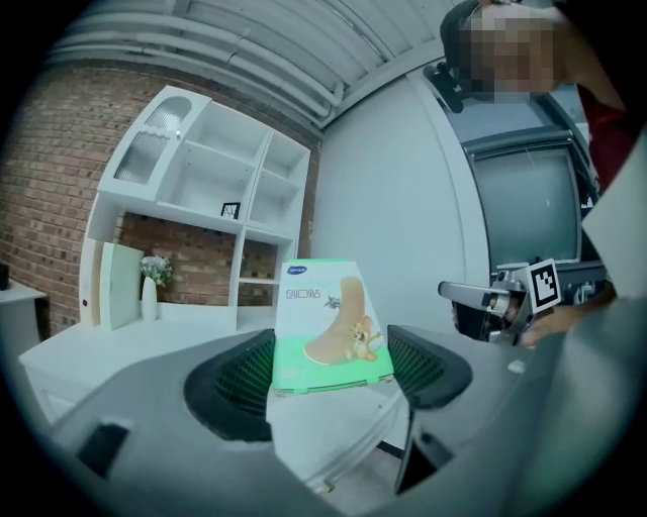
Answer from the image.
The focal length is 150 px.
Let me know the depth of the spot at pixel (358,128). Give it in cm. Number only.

105.3

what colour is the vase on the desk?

White

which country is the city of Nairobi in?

Nairobi is in Kenya.

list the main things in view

Gripper, carton, shelving unit, desk, vase with flowers, person

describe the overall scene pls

It's an indoor room with a brick wall, a white shelving unit and a white desk. In the foreground, gripper jaws are around a small carton with a cartoon on it. A person stands at the right, partly in view.

